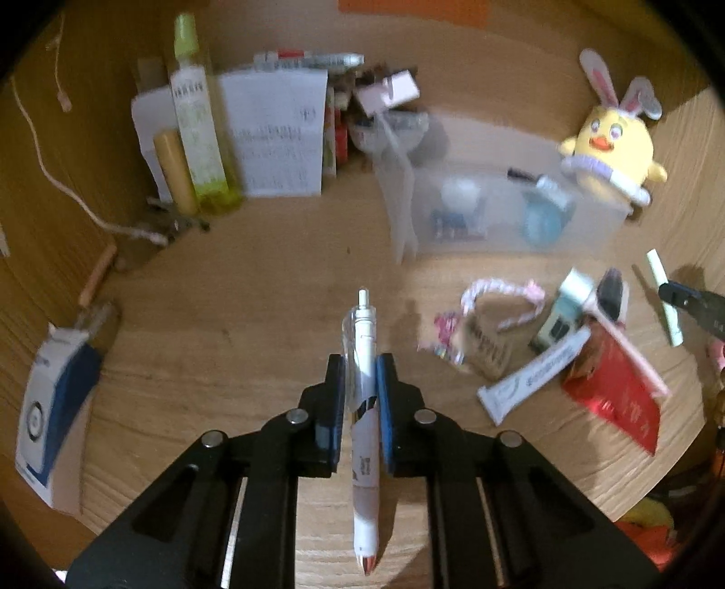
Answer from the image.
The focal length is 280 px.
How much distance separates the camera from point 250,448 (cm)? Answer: 6.6 cm
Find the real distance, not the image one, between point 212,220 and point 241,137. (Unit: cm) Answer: 9.2 cm
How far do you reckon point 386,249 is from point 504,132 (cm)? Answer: 22.8 cm
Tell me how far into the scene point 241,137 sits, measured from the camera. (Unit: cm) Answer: 22.8 cm
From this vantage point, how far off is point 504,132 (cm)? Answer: 26.9 cm
